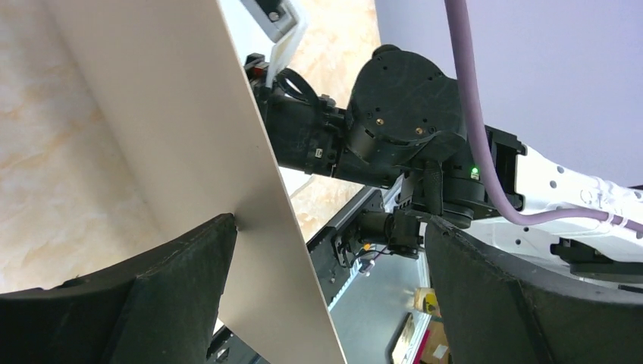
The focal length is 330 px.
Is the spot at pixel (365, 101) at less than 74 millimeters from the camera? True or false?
false
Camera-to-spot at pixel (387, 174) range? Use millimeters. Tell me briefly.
Looks like 247 millimeters.
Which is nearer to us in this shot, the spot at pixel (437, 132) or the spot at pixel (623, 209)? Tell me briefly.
The spot at pixel (437, 132) is in front.
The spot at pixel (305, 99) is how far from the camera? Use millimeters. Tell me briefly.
I'd estimate 239 millimeters.
